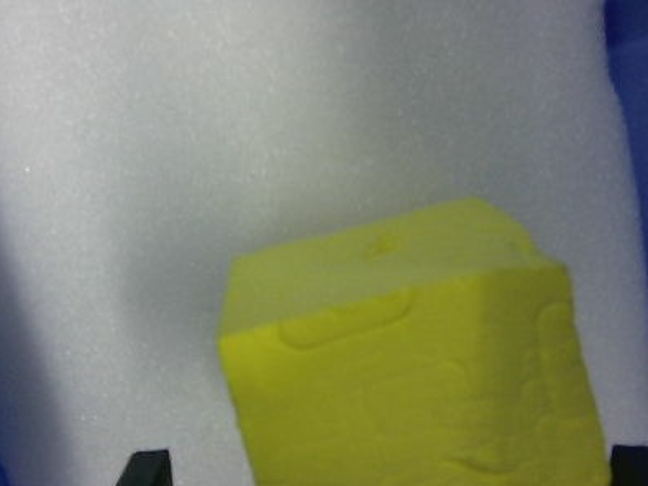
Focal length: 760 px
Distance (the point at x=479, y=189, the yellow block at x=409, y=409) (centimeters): 7.3
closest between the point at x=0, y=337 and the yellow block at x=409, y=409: yellow block at x=409, y=409
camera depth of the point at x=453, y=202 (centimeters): 18.5
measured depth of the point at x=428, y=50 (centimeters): 18.2
